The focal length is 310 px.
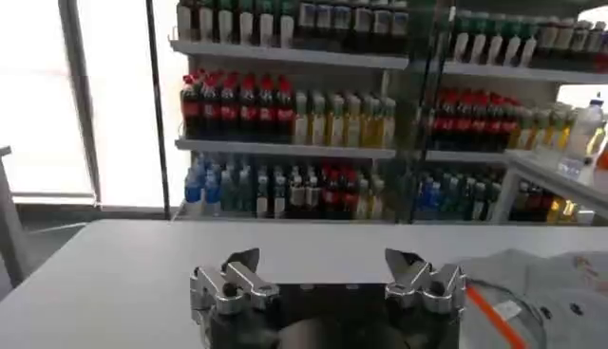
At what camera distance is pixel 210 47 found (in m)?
1.12

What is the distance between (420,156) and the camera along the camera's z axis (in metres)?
1.22

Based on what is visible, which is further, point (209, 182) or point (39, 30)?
point (39, 30)

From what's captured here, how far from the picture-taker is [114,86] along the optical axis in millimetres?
1741

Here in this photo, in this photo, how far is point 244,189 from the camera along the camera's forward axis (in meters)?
1.31

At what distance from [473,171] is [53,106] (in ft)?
7.56

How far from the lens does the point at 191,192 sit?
128.6 cm

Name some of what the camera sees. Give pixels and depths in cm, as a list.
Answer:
- grey shirt [546,284]: 38.2 cm

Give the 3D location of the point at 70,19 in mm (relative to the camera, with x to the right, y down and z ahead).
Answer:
(-1190, -810, 1580)

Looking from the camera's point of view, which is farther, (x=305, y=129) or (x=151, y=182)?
(x=151, y=182)

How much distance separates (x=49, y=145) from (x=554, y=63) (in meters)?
2.64

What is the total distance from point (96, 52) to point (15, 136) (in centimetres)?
72.1

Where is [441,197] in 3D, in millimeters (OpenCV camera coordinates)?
(621, 87, 1425)

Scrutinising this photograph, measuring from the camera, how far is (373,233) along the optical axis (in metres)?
0.54

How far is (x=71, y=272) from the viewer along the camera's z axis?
393mm

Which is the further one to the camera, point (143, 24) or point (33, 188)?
point (33, 188)

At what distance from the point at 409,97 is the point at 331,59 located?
1.111ft

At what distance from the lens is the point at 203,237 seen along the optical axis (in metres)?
0.49
